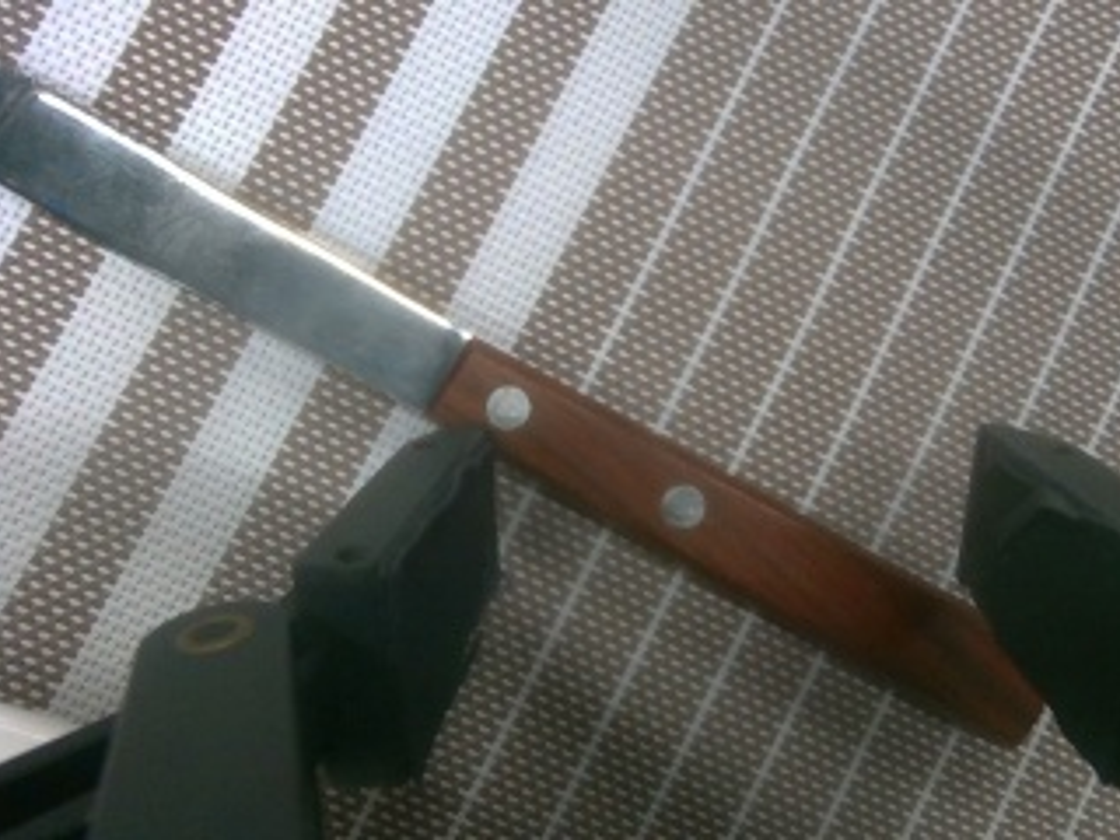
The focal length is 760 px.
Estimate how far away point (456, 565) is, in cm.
7.8
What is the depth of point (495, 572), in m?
0.091
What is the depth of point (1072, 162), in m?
0.129
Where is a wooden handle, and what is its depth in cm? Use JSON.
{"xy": [904, 631], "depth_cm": 11.7}
